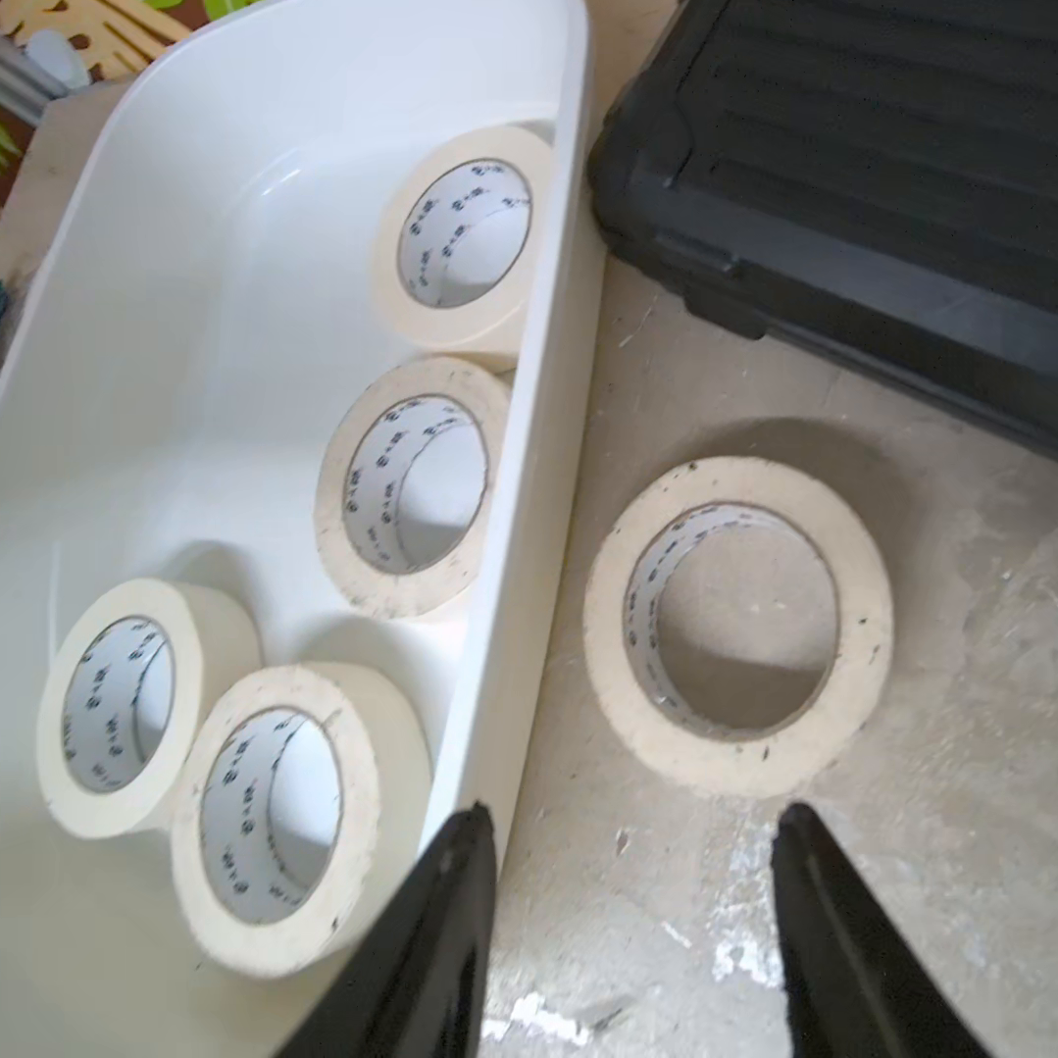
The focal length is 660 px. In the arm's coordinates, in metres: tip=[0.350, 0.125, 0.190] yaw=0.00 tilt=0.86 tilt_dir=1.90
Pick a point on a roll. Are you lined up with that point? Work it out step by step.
Roll: at (736, 625)
Where the gripper would land if lowered vertically: (780, 773)
Gap right in the image ≈ -0.020 m
Gap up in the image ≈ 0.051 m
Image right, in the arm's axes = (cos(yaw), sin(yaw)) = (cos(0.00), sin(0.00)) = (1.000, 0.000)
Image up, in the arm's axes = (-sin(yaw), cos(yaw)) = (0.000, 1.000)
Move = gap right · image right + gap up · image up = -0.020 · (1.000, 0.000) + 0.051 · (0.000, 1.000) = (-0.020, 0.051) m
Goal = tip + move = (0.350, 0.125) + (-0.020, 0.051) = (0.330, 0.176) m
Distance to move = √((-0.020)² + 0.051²) = 0.055 m
Lined up (within 0.02 m)? 0.055 ≥ 0.02, so no
